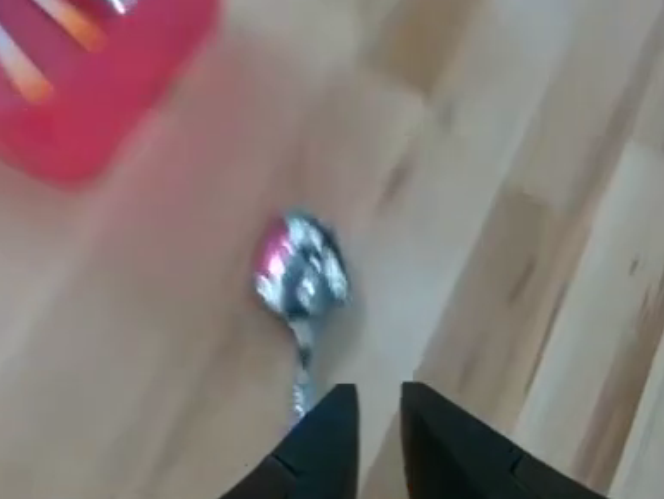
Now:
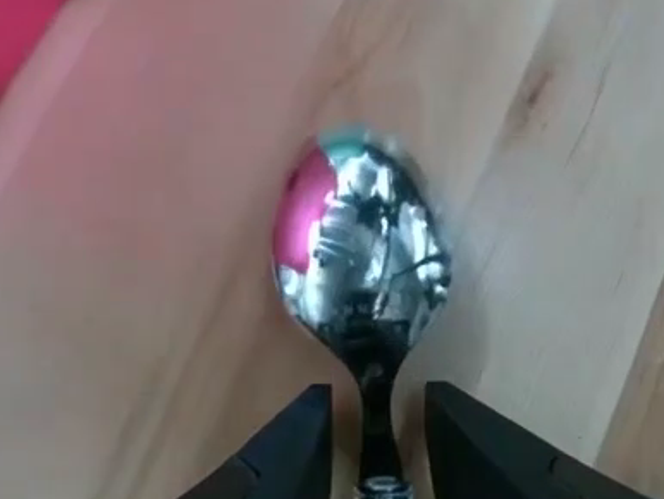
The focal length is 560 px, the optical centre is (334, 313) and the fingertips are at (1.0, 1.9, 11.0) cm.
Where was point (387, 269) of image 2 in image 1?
[315, 282]
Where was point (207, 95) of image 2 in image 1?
[224, 172]
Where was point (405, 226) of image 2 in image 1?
[325, 261]
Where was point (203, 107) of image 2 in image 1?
[222, 179]
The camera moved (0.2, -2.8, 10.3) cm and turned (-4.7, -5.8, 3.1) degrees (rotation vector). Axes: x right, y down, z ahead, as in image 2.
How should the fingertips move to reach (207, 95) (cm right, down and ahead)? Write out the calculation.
Same point in image 1: (224, 172)
Lens distortion: small
With the camera's turn undone = (224, 172) rotated by (4.7, 5.8, -3.1) degrees = (271, 129)
Parallax in x = 271 − 207 = 64 px
Pixels from centre = 271 − 334 = -63 px
Depth = (focal length × move right − pixels from centre × move ahead) / parallax = (560 × 0.2 − (-63) × 10.3) / 64 = (112 − (-648.9)) / 64 = 760.9 / 64 = 11.9 cm
Right of the camera = (x − centre x) × depth / focal length = (207 − 334) × 11.9 / 560 = -2.7 cm
Down from the camera = (y − centre y) × depth / focal length = (95 − 313) × 11.9 / 560 = -4.6 cm
Offset = (right, down, depth) − fingertips = (-2.7, -4.6, 11.9) − (1.0, 1.9, 11.0) = (-3.7, -6.5, 0.9) cm
Between the fingers? no
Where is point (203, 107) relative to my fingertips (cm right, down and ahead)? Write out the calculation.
Same point in image 1: (222, 179)
Lens distortion: small
With the camera's turn undone = (222, 179) rotated by (4.7, 5.8, -3.1) degrees = (270, 137)
Parallax in x = 270 − 203 = 67 px
Pixels from centre = 270 − 334 = -64 px
Depth = (focal length × move right − pixels from centre × move ahead) / parallax = (560 × 0.2 − (-64) × 10.3) / 67 = (112 − (-659.2)) / 67 = 771.2 / 67 = 11.5 cm
Right of the camera = (x − centre x) × depth / focal length = (203 − 334) × 11.5 / 560 = -2.7 cm
Down from the camera = (y − centre y) × depth / focal length = (107 − 313) × 11.5 / 560 = -4.2 cm
Offset = (right, down, depth) − fingertips = (-2.7, -4.2, 11.5) − (1.0, 1.9, 11.0) = (-3.7, -6.1, 0.5) cm
Between the fingers? no
